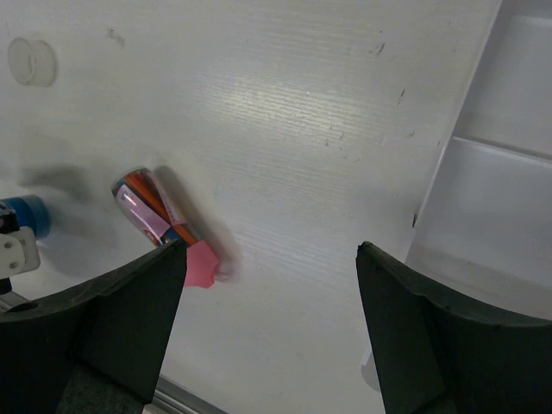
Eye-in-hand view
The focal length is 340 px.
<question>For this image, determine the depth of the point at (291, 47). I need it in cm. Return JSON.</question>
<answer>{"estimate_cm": 26.7}</answer>
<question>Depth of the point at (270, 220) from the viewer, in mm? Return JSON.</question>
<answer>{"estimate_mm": 309}</answer>
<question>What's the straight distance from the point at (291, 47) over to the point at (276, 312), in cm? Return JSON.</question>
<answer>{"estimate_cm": 23.8}</answer>
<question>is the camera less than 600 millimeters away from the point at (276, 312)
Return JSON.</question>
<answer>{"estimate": true}</answer>
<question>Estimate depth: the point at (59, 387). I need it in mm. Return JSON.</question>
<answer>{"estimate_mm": 68}</answer>
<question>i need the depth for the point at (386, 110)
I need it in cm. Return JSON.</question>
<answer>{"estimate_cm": 24.9}</answer>
